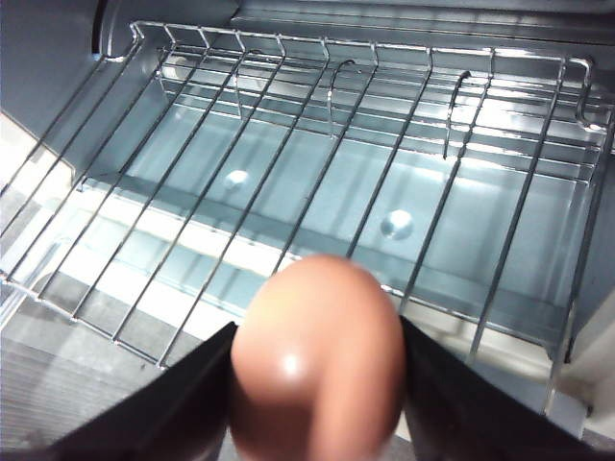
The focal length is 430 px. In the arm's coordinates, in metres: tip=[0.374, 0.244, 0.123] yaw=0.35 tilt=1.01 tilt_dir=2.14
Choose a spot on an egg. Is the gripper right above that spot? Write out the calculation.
Egg: pixel (317, 356)
Spot straight below the gripper: (318, 333)
Gap right in the picture ≈ 0.011 m
Gap up in the picture ≈ -0.018 m
Picture right, in the arm's axes = (cos(yaw), sin(yaw)) = (cos(0.35), sin(0.35)) = (0.939, 0.343)
Picture up, in the arm's axes = (-sin(yaw), cos(yaw)) = (-0.343, 0.939)
Move = gap right · picture right + gap up · picture up = 0.011 · (0.939, 0.343) + (-0.018) · (-0.343, 0.939) = (0.017, -0.013) m
New position = tip + move = (0.374, 0.244) + (0.017, -0.013) = (0.391, 0.231) m
Length of the move = √(0.017² + (-0.013)²) = 0.021 m
Lined up (within 0.02 m)? 0.021 ≥ 0.02, so no
